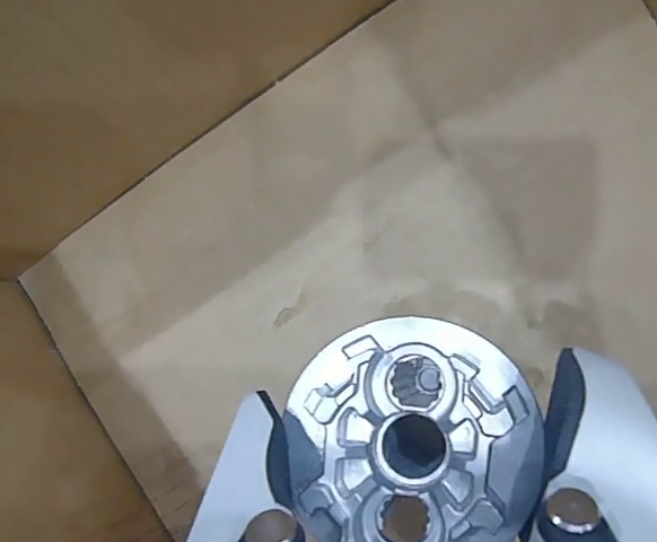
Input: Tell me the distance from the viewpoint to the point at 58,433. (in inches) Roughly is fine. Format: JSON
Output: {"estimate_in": 7}
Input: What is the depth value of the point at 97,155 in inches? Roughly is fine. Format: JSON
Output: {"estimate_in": 7}
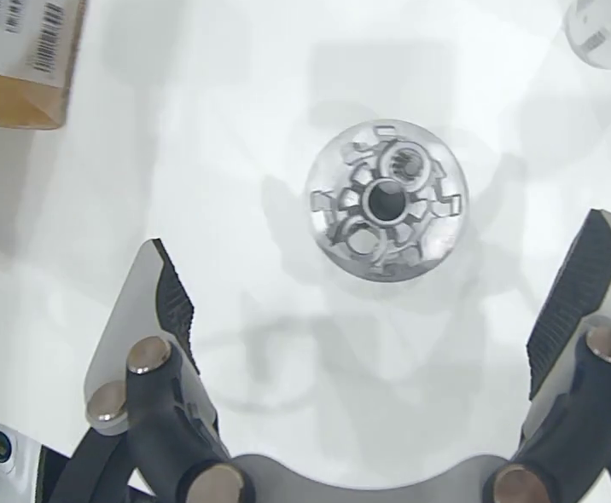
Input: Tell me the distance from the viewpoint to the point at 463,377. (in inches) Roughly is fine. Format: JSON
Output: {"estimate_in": 8}
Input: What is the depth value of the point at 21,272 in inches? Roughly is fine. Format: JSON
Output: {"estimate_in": 11}
